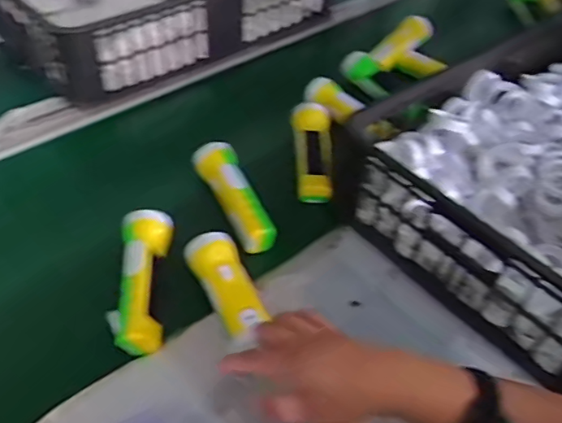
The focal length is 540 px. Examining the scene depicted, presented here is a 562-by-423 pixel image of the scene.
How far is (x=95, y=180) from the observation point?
39.10 inches

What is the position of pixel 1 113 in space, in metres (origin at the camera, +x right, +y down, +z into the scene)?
(-0.424, -0.148, 0.817)

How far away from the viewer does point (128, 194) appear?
1.009m

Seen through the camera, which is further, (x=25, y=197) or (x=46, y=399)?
(x=46, y=399)

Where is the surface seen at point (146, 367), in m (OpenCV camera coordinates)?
(-0.133, 0.154, 0.533)

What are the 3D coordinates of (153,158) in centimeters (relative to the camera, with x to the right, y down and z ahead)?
(-22.9, -9.5, 96.4)

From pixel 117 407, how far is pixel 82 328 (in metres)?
0.664

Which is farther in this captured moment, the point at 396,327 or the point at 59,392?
the point at 59,392

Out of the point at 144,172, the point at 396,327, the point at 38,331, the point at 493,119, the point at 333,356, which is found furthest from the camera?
the point at 38,331

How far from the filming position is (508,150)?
2.428 feet

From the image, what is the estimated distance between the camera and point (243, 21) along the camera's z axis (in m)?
0.956

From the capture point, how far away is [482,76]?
78.6 centimetres

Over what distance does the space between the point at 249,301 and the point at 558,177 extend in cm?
45.6

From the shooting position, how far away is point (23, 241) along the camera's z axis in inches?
40.37

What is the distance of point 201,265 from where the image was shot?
599 millimetres

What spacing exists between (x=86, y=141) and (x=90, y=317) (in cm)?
38.4

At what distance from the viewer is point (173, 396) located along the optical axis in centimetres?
51.4

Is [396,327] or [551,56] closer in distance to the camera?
[396,327]

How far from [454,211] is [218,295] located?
262mm

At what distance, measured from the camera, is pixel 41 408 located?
109.9cm

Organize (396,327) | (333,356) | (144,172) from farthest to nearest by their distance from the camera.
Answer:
(144,172)
(396,327)
(333,356)

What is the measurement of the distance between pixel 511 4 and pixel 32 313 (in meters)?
1.190

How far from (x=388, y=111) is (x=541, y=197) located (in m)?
0.239
